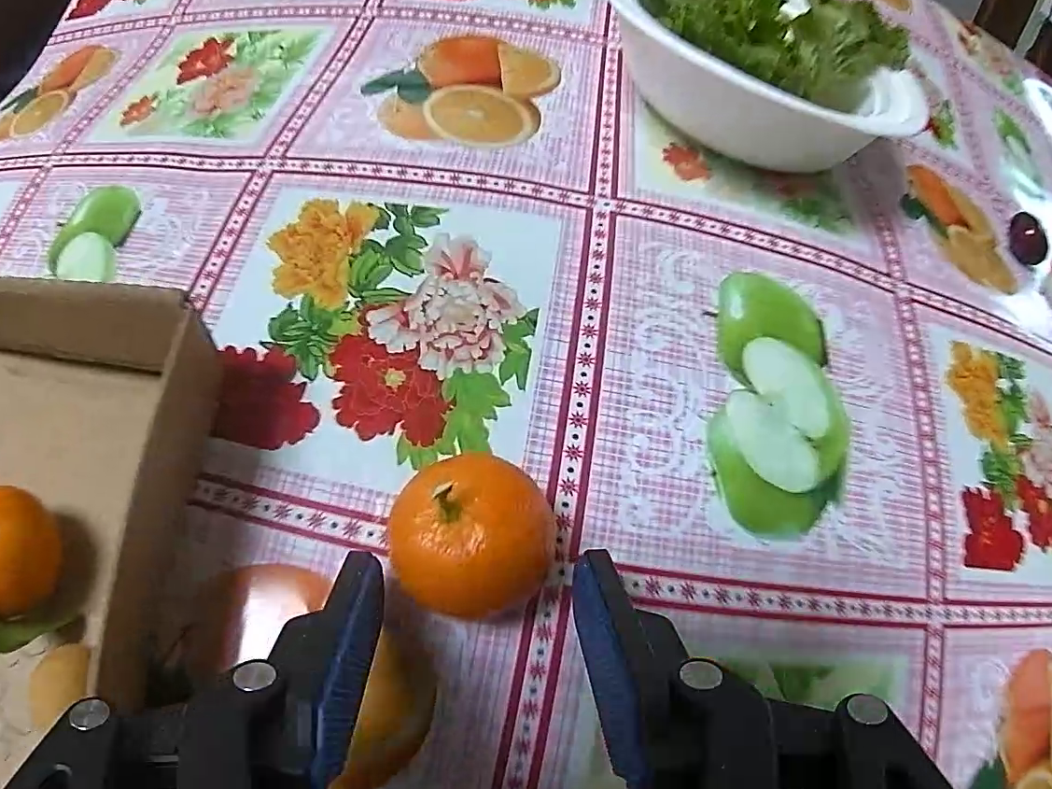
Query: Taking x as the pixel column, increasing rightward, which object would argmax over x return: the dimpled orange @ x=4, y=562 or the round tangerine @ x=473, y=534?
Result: the round tangerine
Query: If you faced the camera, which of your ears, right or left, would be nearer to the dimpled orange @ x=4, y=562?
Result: right
